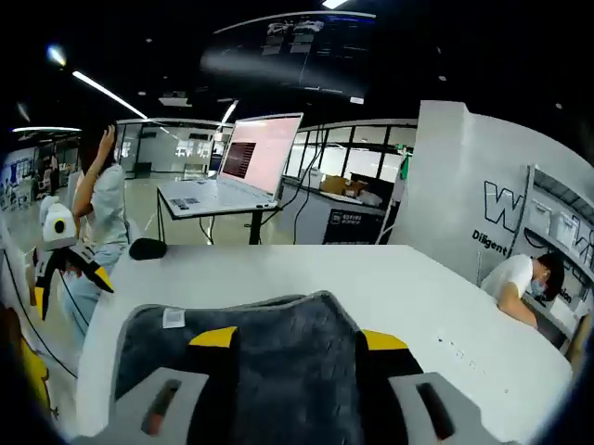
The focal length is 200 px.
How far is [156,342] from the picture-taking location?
0.166 meters

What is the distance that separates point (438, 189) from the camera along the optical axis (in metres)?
1.951

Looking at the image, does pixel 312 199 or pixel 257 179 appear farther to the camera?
pixel 312 199

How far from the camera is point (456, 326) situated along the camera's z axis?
0.325 meters

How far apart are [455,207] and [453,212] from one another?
74mm

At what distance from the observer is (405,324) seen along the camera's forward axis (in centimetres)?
33.2

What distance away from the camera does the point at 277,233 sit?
2.915m

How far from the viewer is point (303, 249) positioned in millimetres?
594

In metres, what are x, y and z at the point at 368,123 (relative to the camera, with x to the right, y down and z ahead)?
(1.486, -2.425, 3.450)

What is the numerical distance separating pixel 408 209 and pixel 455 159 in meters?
0.965

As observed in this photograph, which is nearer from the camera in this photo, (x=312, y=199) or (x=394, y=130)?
(x=312, y=199)

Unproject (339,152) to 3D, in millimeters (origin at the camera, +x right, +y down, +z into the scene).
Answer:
(968, -2048, 4308)

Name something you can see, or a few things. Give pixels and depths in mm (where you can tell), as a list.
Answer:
- towel (278, 357): 216 mm
- seated person (524, 278)
- laptop (237, 167): 581 mm

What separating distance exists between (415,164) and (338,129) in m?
2.791

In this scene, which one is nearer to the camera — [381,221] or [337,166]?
[381,221]

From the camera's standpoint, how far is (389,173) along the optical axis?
318.9 centimetres

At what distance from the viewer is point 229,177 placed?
605mm

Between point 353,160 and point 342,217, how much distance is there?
2.405 m
